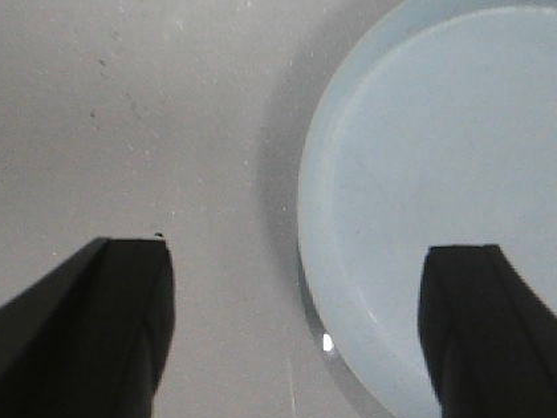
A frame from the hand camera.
Depth estimate for the surface at (x=230, y=234), please. Round it. Reply in plain English. -> Somewhere near 25 centimetres.
Depth estimate for the surface at (x=202, y=45), please. Round it. Reply in plain English. -> Somewhere near 25 centimetres.
Depth estimate for the surface at (x=394, y=206), please. Round it. Reply in plain English. -> Somewhere near 25 centimetres.
Depth estimate for the surface at (x=334, y=397), please. Round it. Reply in plain English. -> Somewhere near 25 centimetres.
Depth estimate for the surface at (x=216, y=354), please. Round it. Reply in plain English. -> Somewhere near 25 centimetres.
